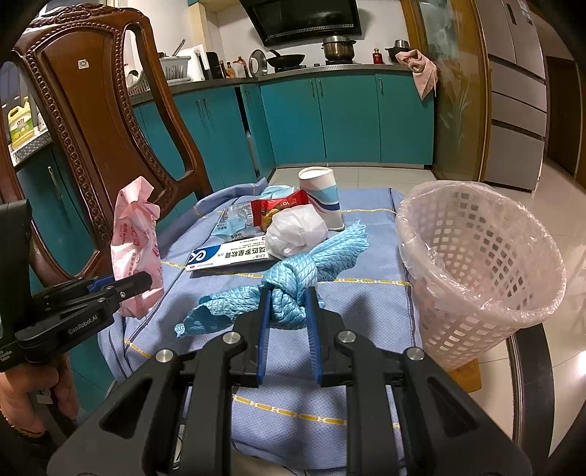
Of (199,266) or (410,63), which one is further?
(410,63)

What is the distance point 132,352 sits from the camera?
206 mm

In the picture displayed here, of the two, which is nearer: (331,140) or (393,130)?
(393,130)

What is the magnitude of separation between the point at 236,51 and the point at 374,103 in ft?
4.754

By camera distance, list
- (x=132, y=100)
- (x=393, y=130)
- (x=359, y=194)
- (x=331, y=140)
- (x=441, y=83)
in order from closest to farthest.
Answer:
(x=359, y=194) < (x=132, y=100) < (x=441, y=83) < (x=393, y=130) < (x=331, y=140)

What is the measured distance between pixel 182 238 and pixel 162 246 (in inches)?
1.83

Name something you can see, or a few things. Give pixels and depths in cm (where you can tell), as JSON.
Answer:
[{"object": "knotted blue rag", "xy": [293, 278], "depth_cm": 13.6}, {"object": "blue cloth", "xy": [366, 304], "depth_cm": 22.1}, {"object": "white crumpled bag", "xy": [296, 234], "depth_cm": 26.5}, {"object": "white lattice waste basket", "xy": [480, 271], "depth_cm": 32.4}, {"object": "medicine box", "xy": [230, 254], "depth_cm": 30.6}, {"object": "fridge", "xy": [516, 91]}]

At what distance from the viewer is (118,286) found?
145 millimetres

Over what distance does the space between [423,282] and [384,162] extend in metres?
1.587

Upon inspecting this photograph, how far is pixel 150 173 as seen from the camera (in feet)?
1.129

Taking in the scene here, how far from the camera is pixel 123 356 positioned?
0.637ft

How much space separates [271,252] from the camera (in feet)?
0.926

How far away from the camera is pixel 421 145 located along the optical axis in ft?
4.428

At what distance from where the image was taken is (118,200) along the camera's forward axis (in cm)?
16.2

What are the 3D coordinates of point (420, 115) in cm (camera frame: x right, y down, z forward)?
(91.0, -85.8, 121.3)

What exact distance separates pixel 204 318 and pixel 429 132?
1.752 meters

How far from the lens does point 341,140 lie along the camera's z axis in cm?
152.7

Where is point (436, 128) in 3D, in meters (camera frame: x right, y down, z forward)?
(1.048, -0.784, 1.224)
